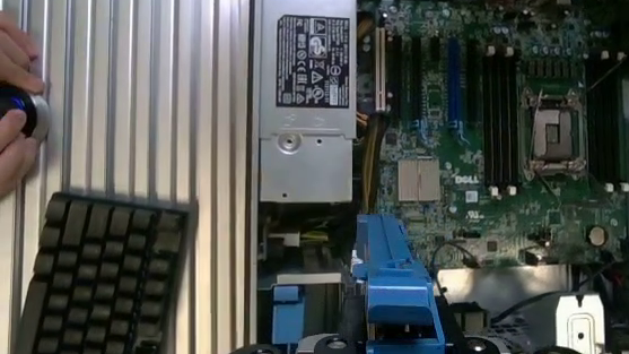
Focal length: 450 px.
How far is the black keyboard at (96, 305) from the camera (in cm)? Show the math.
Actual size: about 12.4 cm
Opposite edges: (28, 290), (167, 322)
Apparent size = sqrt((167 - 28)^2 + (322 - 290)^2) = 143 px
Depth = focal length * actual size / apparent size = 450 * 12.4 / 143 = 39.0 cm
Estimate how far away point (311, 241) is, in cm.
37.3
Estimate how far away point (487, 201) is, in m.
0.475
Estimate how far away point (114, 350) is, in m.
0.397
